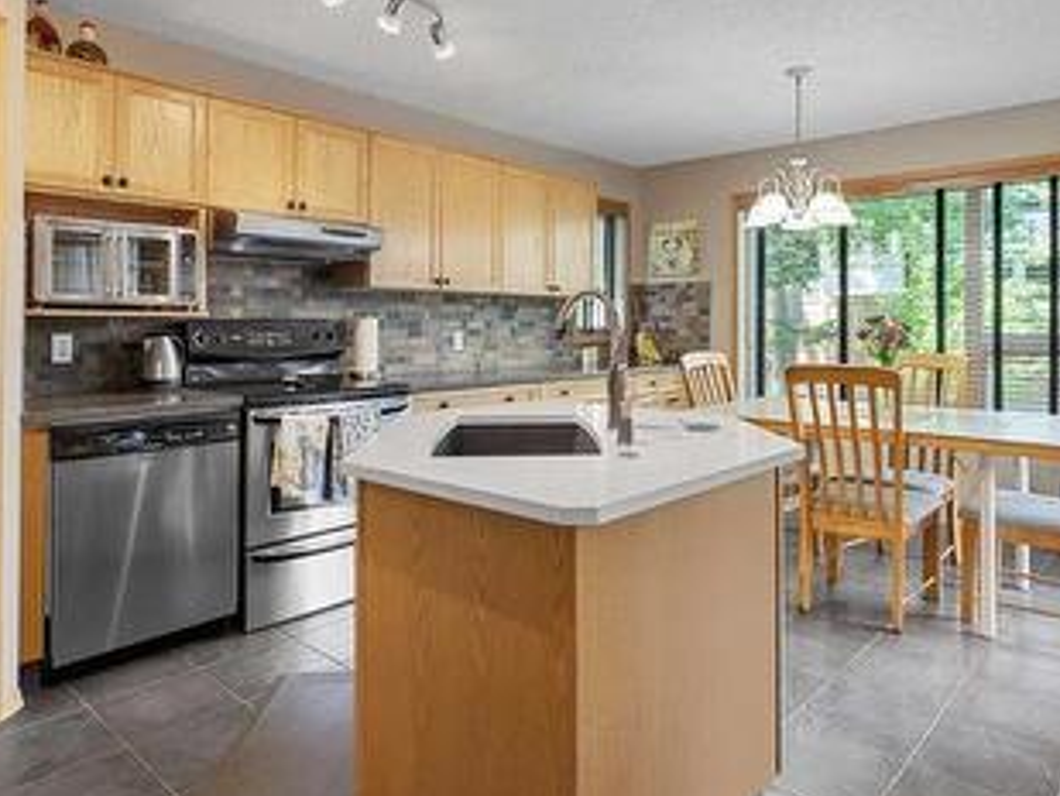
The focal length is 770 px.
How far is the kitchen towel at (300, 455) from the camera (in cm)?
295.9
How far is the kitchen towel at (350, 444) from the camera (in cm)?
311.5
